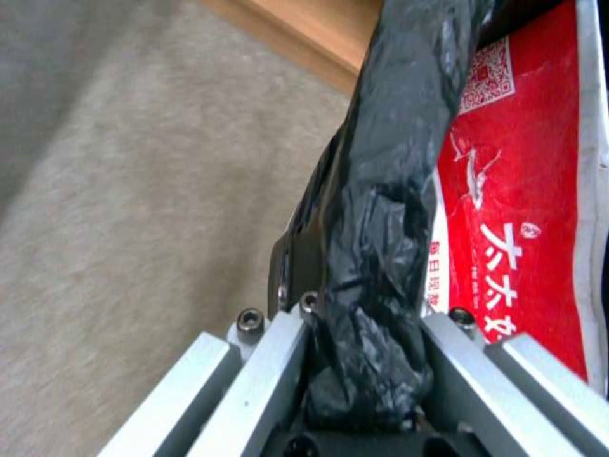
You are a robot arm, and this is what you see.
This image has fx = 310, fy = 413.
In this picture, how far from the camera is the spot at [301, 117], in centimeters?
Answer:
The camera is 59.0 cm from the spot at [301, 117].
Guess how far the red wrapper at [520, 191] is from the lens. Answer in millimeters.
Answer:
About 154 mm from the camera.
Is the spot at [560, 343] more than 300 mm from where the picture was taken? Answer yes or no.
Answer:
no
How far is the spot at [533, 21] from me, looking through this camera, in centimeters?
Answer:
Close to 15.6 cm.
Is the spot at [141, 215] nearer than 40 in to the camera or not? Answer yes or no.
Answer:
yes
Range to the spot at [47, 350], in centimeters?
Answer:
Maybe 37.9 cm.
